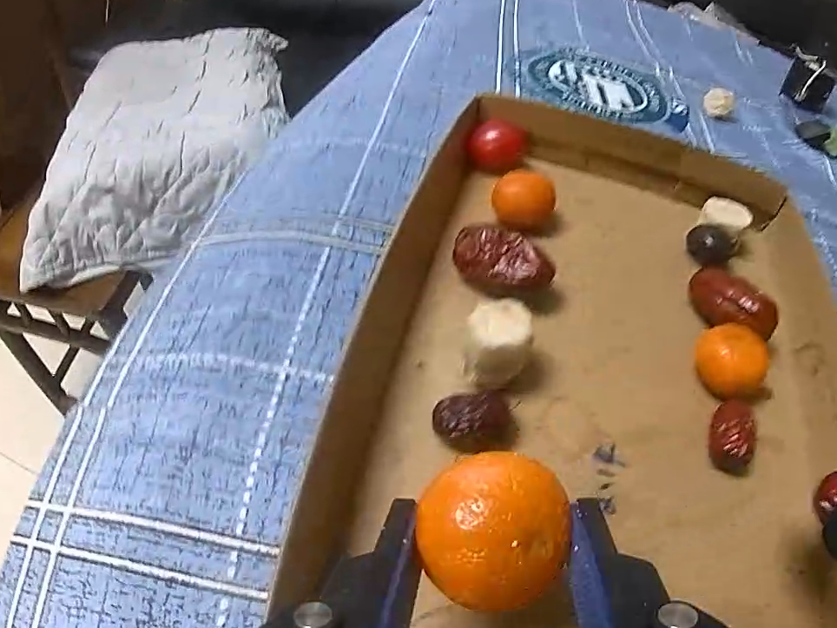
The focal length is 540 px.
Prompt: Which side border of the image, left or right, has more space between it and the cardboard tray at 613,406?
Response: left

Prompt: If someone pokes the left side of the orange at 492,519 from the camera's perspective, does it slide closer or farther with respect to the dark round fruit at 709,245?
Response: closer

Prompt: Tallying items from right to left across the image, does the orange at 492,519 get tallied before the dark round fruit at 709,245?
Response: no

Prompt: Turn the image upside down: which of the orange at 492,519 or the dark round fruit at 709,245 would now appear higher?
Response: the orange

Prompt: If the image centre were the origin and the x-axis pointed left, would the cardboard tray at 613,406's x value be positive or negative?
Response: negative

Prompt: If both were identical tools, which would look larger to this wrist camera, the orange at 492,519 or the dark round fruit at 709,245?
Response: the orange

